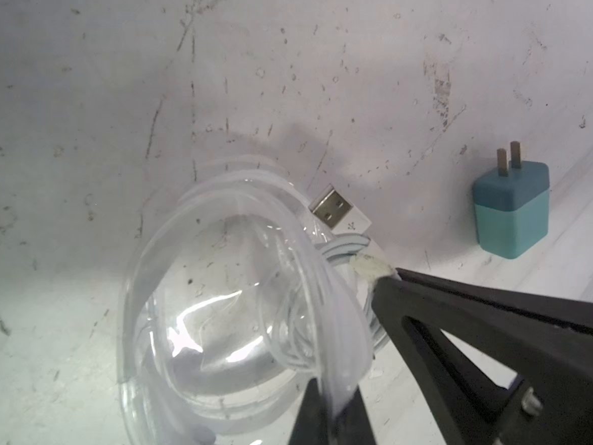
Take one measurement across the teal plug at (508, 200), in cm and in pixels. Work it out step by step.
Physical span ≈ 4.3 cm
Edge pixels: (473, 200), (548, 200)
Apparent span = 548 − 473 = 75 px
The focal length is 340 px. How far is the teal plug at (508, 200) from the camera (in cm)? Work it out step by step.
Distance from the camera = focal length × physical span / apparent span = 340 × 4.3 / 75 = 19.5 cm
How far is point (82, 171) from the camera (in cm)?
11.3
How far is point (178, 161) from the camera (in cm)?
12.7
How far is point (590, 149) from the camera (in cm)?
27.8
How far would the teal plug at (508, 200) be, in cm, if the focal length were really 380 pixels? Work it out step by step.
Distance from the camera = focal length × physical span / apparent span = 380 × 4.3 / 75 = 21.8 cm
